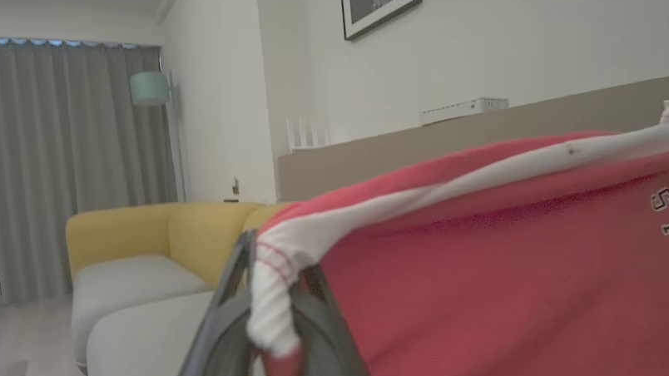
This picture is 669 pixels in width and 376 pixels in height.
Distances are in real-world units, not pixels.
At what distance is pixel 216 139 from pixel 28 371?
65.25 inches

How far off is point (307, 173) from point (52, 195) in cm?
247.4

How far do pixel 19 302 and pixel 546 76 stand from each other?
3.624m

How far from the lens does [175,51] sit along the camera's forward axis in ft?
10.429

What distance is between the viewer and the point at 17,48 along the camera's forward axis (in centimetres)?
288.2

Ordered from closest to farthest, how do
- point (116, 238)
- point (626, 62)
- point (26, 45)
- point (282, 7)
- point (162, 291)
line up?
point (626, 62)
point (162, 291)
point (282, 7)
point (116, 238)
point (26, 45)

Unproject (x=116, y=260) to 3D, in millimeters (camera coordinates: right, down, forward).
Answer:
(-1403, 467, 2426)

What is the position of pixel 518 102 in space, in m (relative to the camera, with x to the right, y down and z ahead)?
(0.544, -0.254, 1.323)

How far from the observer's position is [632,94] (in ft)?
2.779

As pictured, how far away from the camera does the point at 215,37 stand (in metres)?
2.462

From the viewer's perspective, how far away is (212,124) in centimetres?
263.1

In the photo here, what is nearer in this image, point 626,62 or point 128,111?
point 626,62

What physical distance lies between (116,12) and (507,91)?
10.920 feet

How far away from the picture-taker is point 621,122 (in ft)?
2.788

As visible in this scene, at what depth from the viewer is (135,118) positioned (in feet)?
11.224

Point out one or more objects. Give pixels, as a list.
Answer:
- garment (530,312)

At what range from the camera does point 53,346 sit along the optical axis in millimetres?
1890

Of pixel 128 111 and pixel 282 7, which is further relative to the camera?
pixel 128 111
